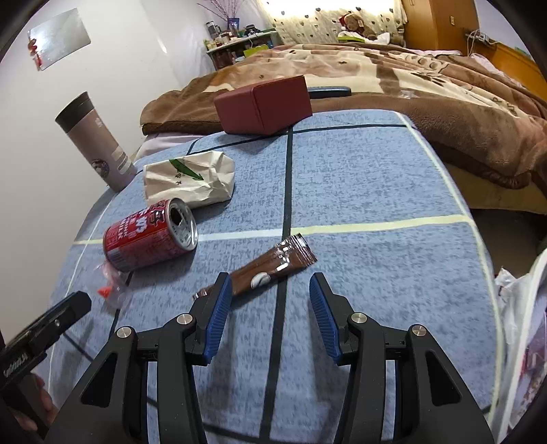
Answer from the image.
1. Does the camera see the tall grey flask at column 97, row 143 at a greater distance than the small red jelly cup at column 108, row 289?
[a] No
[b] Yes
[b] Yes
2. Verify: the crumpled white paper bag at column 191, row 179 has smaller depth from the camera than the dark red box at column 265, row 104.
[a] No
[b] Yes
[b] Yes
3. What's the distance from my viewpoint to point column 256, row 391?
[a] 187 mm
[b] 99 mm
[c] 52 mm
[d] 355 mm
[b] 99 mm
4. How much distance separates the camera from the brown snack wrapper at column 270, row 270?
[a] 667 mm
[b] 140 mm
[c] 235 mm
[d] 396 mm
[b] 140 mm
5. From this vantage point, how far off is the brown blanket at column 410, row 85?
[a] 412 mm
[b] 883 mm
[a] 412 mm
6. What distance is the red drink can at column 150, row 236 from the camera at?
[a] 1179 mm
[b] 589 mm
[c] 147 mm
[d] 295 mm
[c] 147 mm
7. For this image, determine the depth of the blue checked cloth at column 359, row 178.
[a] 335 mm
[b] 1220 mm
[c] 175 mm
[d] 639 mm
[c] 175 mm
